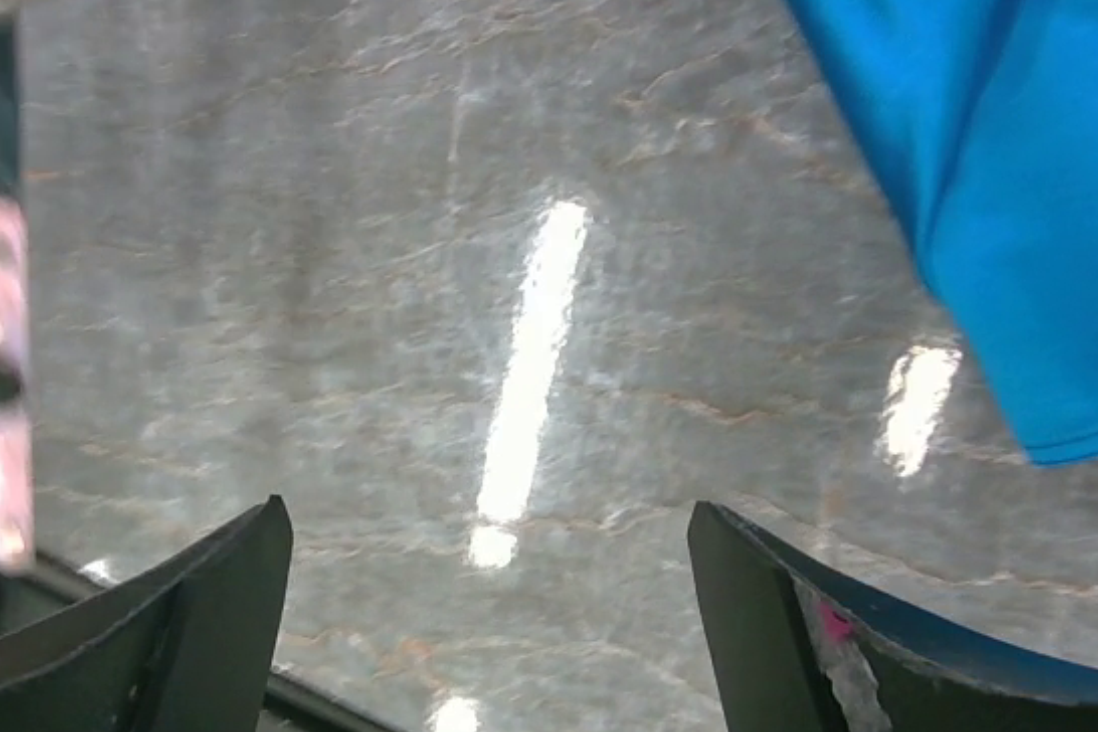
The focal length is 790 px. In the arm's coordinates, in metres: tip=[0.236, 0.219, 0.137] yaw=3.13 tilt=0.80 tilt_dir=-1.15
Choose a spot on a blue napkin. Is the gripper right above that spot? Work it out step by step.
Blue napkin: at (978, 51)
Where the gripper would land: (640, 419)
Gap right in the picture ≈ 0.088 m
Gap up in the picture ≈ 0.101 m
Picture right, in the arm's axes = (cos(yaw), sin(yaw)) = (cos(3.13), sin(3.13)) = (-1.000, 0.012)
Picture up, in the arm's axes = (-sin(yaw), cos(yaw)) = (-0.012, -1.000)
Move = gap right × picture right + gap up × picture up = 0.088 × (-1.000, 0.012) + 0.101 × (-0.012, -1.000) = (-0.089, -0.100) m
New position = tip + move = (0.236, 0.219) + (-0.089, -0.100) = (0.147, 0.119) m
Distance to move = √((-0.089)² + (-0.100)²) = 0.134 m
Lined up (within 0.02 m)? 0.134 ≥ 0.02, so no
